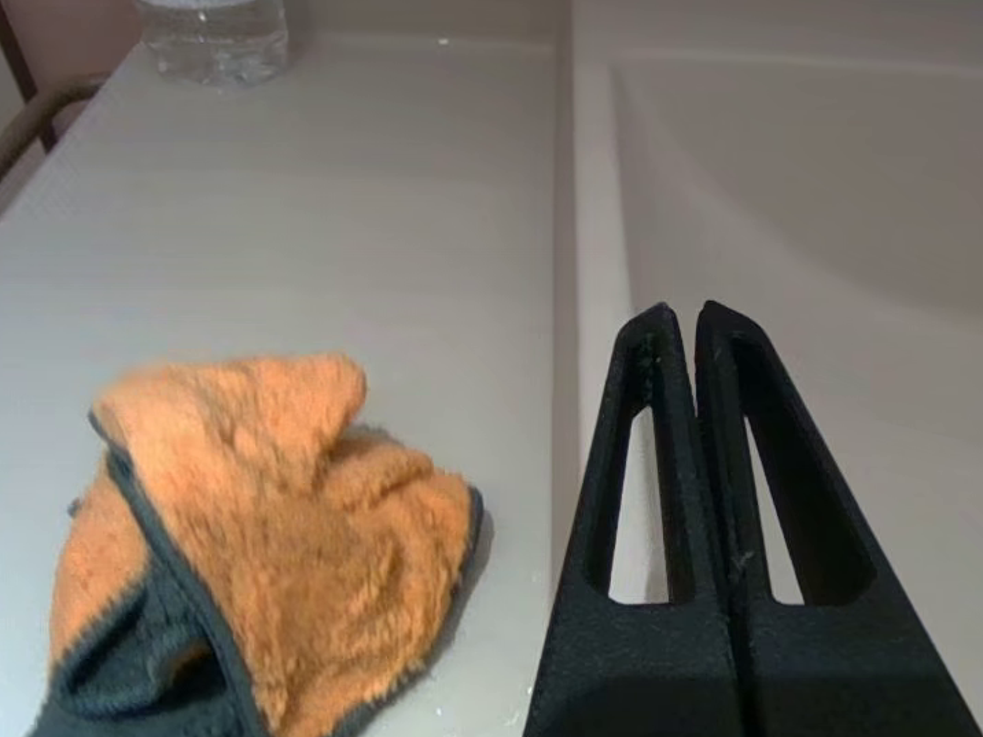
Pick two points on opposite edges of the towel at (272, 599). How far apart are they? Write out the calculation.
Actual span ≈ 8.9 cm
Opposite edges: (62, 554), (443, 636)
Span in the image = sqrt((443 - 62)^2 + (636 - 554)^2) = 390 px
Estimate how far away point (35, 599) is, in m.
0.233
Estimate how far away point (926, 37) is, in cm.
37.2
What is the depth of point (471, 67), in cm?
47.5
